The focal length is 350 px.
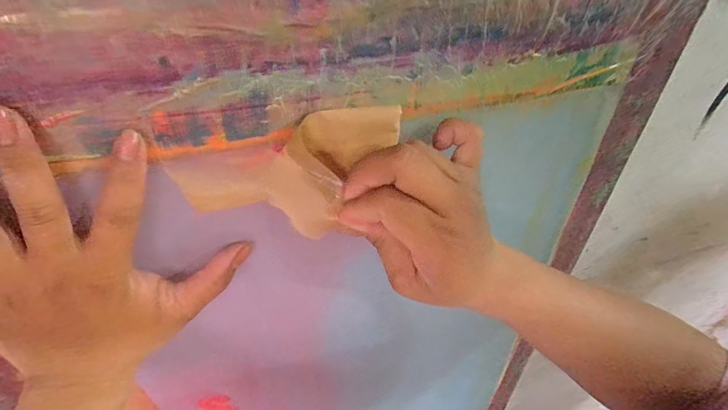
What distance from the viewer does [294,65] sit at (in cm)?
15.9

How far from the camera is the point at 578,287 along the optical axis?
23.8 cm

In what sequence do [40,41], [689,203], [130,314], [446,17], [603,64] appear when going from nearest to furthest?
[40,41] → [446,17] → [130,314] → [603,64] → [689,203]

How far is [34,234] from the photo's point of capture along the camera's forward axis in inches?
6.24

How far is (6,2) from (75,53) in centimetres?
2.2

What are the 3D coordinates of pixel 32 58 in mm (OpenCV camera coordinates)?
(-124, -55, 131)

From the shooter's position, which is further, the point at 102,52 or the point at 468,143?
the point at 468,143

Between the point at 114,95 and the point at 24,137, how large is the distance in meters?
0.037

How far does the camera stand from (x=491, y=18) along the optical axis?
0.173 metres

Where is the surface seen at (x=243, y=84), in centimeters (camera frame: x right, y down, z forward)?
(-5.4, -5.4, 15.8)

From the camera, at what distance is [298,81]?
0.164 metres

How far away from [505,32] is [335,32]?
8.9 cm

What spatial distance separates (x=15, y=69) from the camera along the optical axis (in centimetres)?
13.2

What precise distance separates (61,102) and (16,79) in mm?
14

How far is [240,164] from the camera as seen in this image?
183mm

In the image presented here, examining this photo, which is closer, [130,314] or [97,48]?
[97,48]

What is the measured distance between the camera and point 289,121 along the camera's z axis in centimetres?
17.3

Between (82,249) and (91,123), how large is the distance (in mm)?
62

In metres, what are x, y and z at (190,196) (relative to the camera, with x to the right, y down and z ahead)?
(-0.090, -0.004, 0.183)

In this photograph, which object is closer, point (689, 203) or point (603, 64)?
point (603, 64)

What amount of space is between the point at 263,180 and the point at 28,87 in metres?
0.099

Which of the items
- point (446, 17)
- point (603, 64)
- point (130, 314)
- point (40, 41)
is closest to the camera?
point (40, 41)

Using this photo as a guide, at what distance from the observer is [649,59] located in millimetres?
217
